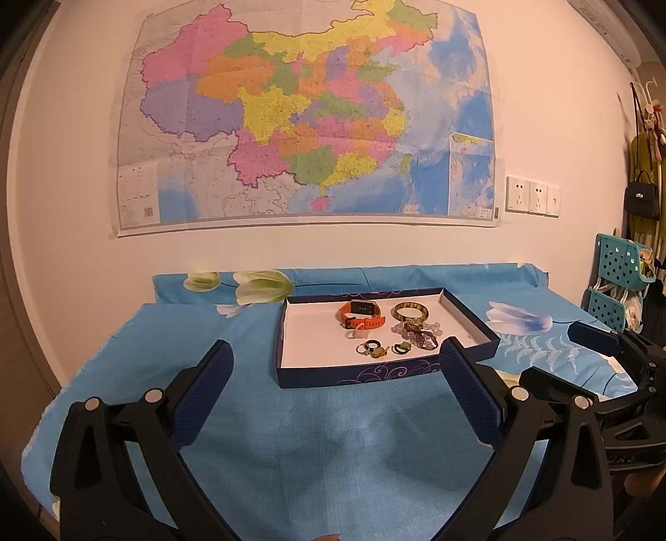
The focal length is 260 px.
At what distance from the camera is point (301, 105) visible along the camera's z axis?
1.379 feet

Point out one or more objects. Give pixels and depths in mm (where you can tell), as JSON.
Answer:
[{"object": "tray", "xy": [300, 371], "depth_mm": 261}, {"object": "wall map", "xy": [308, 117], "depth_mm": 429}, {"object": "orange watch", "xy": [361, 315]}, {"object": "blue flowered cloth", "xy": [316, 441], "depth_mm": 201}]

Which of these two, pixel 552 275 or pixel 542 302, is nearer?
pixel 542 302

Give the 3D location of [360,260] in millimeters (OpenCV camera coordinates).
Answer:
(52, -16, 533)

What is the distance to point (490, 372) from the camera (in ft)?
0.25

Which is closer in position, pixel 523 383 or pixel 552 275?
pixel 523 383

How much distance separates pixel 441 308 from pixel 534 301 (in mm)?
246

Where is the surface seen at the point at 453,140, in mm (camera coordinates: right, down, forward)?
(259, -279, 466)

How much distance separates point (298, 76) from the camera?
15.70 inches

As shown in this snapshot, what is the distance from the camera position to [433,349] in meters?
0.33

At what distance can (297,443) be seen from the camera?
197 mm

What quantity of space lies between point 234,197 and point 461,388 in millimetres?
496

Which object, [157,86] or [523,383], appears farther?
[157,86]

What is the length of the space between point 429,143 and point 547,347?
450 millimetres

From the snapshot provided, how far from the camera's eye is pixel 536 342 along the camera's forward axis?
313 mm

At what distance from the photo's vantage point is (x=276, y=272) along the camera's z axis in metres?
0.51

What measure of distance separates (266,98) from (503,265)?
2.198 ft

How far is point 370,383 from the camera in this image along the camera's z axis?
0.912ft
